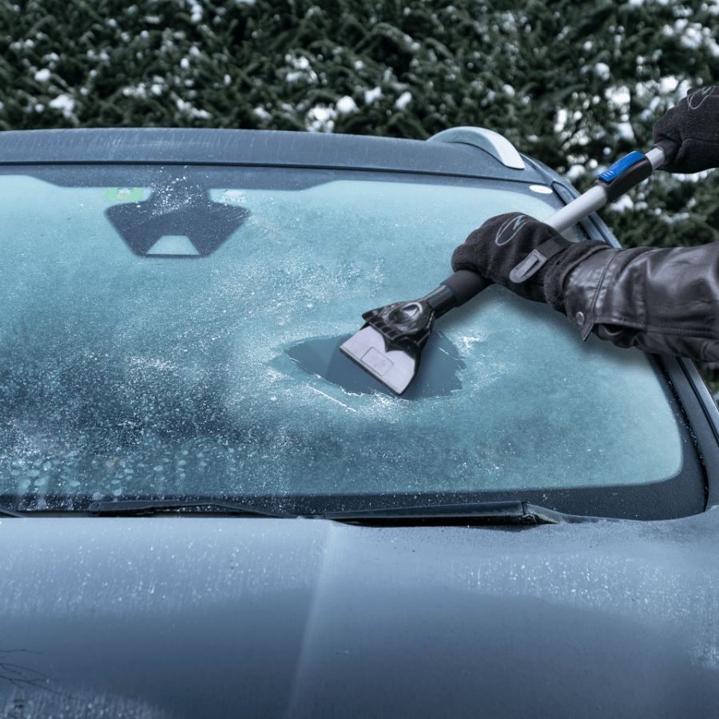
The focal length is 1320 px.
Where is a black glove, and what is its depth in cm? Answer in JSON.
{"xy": [519, 248], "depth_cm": 169.9}
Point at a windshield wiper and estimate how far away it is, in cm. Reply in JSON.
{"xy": [462, 514], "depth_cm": 136.2}
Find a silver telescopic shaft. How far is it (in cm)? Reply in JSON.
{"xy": [592, 198], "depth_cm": 183.2}
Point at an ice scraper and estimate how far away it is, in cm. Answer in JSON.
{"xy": [419, 315], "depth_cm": 162.7}
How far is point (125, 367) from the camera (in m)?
1.517
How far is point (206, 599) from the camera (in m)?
1.227
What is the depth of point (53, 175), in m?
1.794
